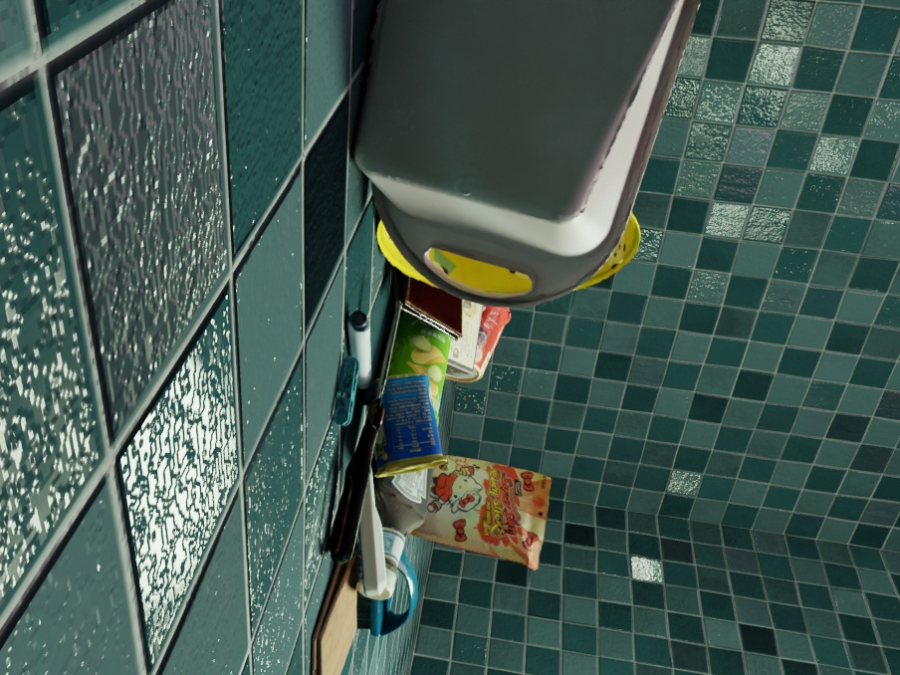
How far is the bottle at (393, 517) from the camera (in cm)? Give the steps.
Edge pixels: (400, 474), (378, 600)
True size ~ 13.2 cm
Size in the image = sqrt((400 - 378)**2 + (600 - 474)**2) = 128 px
Focal length ~ 910 px
Depth = focal length * true size / size in the image = 910 * 13.2 / 128 = 93.8 cm
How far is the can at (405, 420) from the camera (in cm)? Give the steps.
Edge pixels: (409, 375), (409, 472)
True size ~ 8.9 cm
Size in the image = 472 - 375 = 97 px
Depth = focal length * true size / size in the image = 910 * 8.9 / 97 = 83.5 cm
